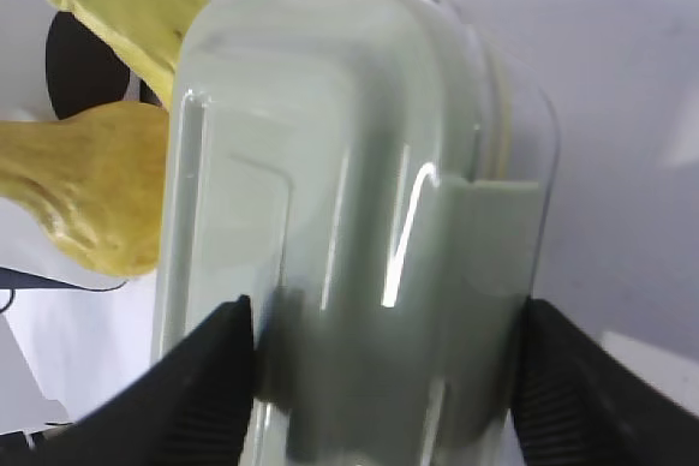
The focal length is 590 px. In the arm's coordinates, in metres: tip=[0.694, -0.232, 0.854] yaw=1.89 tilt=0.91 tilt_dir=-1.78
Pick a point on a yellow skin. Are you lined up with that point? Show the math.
Yellow skin: at (87, 172)
Going straight down, the gripper lands at: (381, 337)
Gap right in the image: about -0.153 m
Gap up in the image: about 0.039 m
Image right, in the arm's axes = (cos(yaw), sin(yaw)) = (cos(1.89), sin(1.89)) = (-0.314, 0.949)
Image up, in the arm's axes = (-sin(yaw), cos(yaw)) = (-0.949, -0.314)
Move = gap right * image right + gap up * image up = -0.153 * (-0.314, 0.949) + 0.039 * (-0.949, -0.314) = (0.011, -0.157) m
New position = tip + move = (0.694, -0.232) + (0.011, -0.157) = (0.705, -0.389) m
Distance to move = sqrt(0.011^2 + (-0.157)^2) = 0.157 m
Lined up (within 0.02 m)? 0.157 >= 0.02, so no
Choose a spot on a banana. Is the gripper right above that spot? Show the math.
Banana: at (132, 1)
Going straight down, the gripper lands at: (381, 337)
Gap right in the image: about -0.092 m
Gap up in the image: about 0.087 m
Image right, in the arm's axes = (cos(yaw), sin(yaw)) = (cos(1.89), sin(1.89)) = (-0.314, 0.949)
Image up, in the arm's axes = (-sin(yaw), cos(yaw)) = (-0.949, -0.314)
Move = gap right * image right + gap up * image up = -0.092 * (-0.314, 0.949) + 0.087 * (-0.949, -0.314) = (-0.054, -0.115) m
New position = tip + move = (0.694, -0.232) + (-0.054, -0.115) = (0.640, -0.347) m
Distance to move = sqrt((-0.054)^2 + (-0.115)^2) = 0.127 m
Lined up (within 0.02 m)? 0.127 >= 0.02, so no
